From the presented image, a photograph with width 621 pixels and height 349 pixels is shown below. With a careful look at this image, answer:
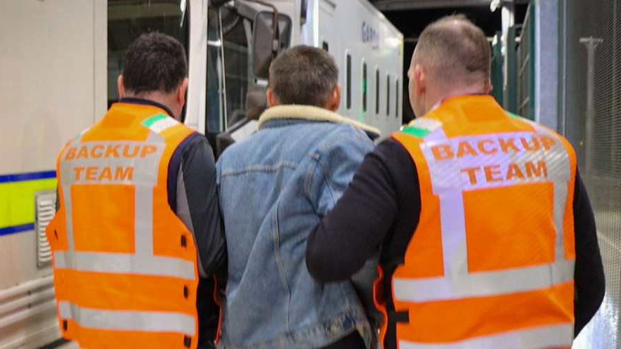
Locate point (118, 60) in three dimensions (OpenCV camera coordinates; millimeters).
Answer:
(-1150, -685, 4030)

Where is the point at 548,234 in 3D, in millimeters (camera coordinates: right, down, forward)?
(633, 160, 1780)

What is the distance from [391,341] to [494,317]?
280 millimetres

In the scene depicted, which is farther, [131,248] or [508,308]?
[131,248]

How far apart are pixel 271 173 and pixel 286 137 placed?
0.41ft

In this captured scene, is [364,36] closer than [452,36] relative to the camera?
No

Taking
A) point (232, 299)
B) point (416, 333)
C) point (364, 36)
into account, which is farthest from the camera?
point (364, 36)

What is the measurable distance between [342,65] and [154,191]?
4333 mm

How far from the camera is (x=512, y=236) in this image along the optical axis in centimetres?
174

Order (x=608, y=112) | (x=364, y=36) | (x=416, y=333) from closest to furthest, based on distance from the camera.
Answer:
(x=416, y=333), (x=608, y=112), (x=364, y=36)

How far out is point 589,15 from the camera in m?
3.62

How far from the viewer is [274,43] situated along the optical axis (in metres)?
3.86

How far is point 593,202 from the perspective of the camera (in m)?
3.77

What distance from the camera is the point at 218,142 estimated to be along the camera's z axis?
3421 mm

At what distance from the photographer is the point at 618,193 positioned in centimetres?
294

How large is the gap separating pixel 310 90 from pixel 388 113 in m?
7.32

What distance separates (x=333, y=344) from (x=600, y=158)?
202 cm

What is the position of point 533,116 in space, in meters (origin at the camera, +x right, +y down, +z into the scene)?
(1.91, -0.50, 5.75)

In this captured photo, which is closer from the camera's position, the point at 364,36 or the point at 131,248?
the point at 131,248

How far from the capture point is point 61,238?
227 centimetres

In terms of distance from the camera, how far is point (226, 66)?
403 cm

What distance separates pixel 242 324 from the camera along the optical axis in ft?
6.69

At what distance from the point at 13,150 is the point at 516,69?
8.18 meters
